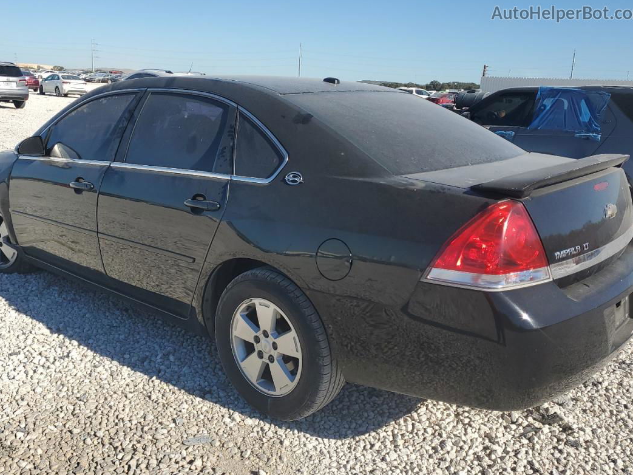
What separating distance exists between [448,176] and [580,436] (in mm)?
1445

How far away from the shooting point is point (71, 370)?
10.8 feet

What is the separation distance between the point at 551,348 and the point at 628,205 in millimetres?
1168

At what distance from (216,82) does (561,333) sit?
219 cm

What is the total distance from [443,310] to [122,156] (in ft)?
7.48

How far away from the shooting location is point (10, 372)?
10.6ft

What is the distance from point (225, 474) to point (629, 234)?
7.43ft

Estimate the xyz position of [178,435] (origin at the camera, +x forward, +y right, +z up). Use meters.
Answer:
(2.72, -0.66, -0.95)

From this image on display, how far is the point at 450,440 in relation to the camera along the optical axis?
2783 mm

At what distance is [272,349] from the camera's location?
2.78m

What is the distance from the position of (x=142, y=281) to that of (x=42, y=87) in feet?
119

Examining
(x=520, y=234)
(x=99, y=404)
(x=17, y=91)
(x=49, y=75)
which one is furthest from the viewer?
(x=49, y=75)

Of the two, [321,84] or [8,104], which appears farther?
[8,104]

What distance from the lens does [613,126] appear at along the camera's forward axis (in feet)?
22.5

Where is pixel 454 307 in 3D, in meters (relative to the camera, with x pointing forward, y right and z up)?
(2.21, 0.52, -0.27)

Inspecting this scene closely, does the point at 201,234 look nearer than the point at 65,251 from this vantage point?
Yes

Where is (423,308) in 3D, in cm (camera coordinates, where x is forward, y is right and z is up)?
(227, 42, -28)

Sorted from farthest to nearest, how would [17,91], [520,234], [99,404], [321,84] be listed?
1. [17,91]
2. [321,84]
3. [99,404]
4. [520,234]

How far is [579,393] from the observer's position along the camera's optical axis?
10.5 ft

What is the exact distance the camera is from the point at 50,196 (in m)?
3.98

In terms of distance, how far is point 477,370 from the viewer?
7.40ft

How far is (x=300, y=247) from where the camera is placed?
256 centimetres

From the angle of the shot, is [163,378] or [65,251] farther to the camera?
[65,251]
